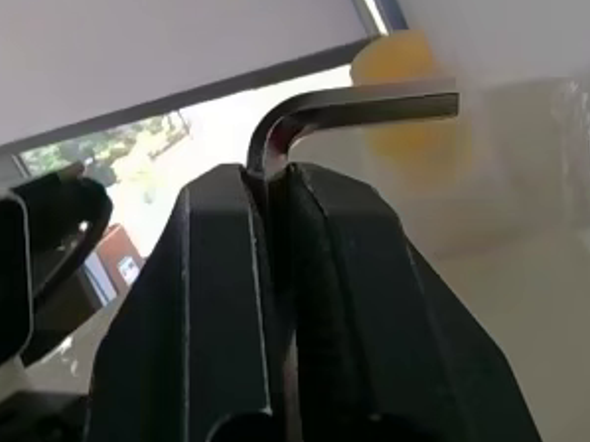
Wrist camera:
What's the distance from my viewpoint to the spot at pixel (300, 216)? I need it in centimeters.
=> It's about 8.6cm away.
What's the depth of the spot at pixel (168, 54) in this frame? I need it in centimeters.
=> 110.2cm, roughly.
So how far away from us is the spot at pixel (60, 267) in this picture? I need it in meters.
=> Roughly 0.183m from the viewpoint.
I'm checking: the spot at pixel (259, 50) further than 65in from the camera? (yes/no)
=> No.
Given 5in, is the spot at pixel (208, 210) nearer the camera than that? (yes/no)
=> Yes.
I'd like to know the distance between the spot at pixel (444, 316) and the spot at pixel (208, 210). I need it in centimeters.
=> Around 2.5cm, point to point.
